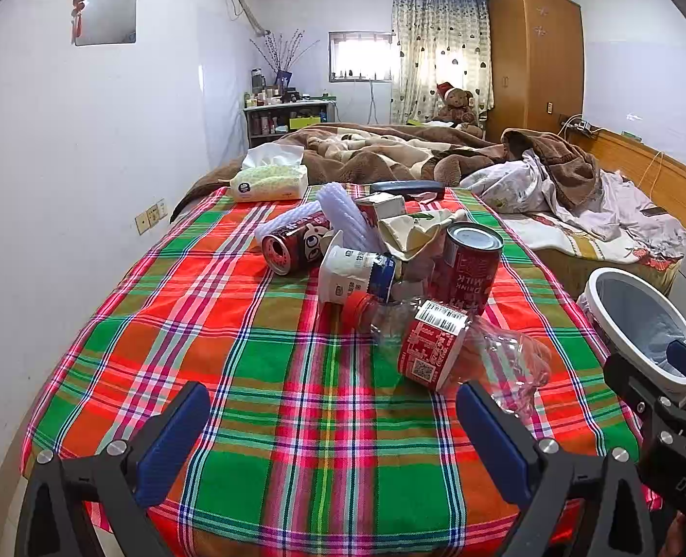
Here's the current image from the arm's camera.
Which one is farther, camera-wise: the surface at (x=255, y=239) or the surface at (x=258, y=62)?
Answer:
The surface at (x=258, y=62).
What's the distance from my viewpoint to the surface at (x=129, y=368) in centimeters?
Answer:
Its depth is about 21.0 centimetres.
Tell me the distance between the camera and the surface at (x=387, y=396). (in centimeters)
Answer:
Its depth is about 20.0 centimetres.
distance from the surface at (x=129, y=368) to the surface at (x=255, y=239) in centimeters?
Answer:
Looks like 24.6 centimetres.
Distance of the surface at (x=246, y=227) from the lens in centimeters?
Answer:
I'd say 44.4 centimetres.
